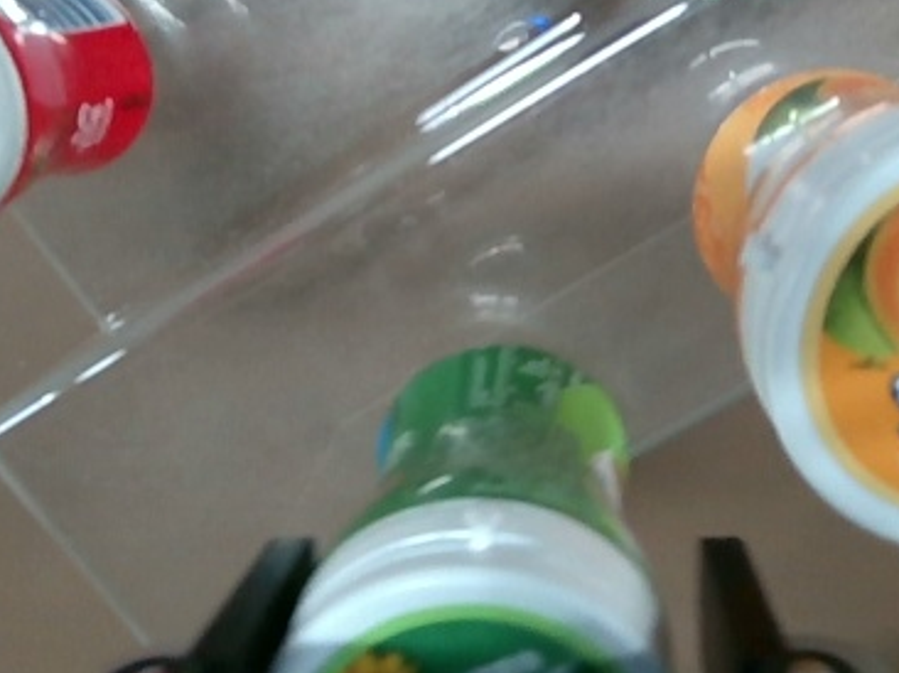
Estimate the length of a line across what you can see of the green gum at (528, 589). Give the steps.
Real size ≈ 4.4 cm
Opposite edges: (308, 589), (652, 589)
Size in pixels = 652 - 308 = 344 px
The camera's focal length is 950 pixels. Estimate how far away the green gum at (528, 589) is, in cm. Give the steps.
Distance from the camera = focal length * real size / size in pixels = 950 * 4.4 / 344 = 12.2 cm
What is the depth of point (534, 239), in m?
0.192
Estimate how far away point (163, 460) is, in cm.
20.2
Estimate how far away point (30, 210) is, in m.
0.339
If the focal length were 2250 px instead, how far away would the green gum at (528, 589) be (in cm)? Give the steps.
Distance from the camera = focal length * real size / size in pixels = 2250 * 4.4 / 344 = 28.8 cm
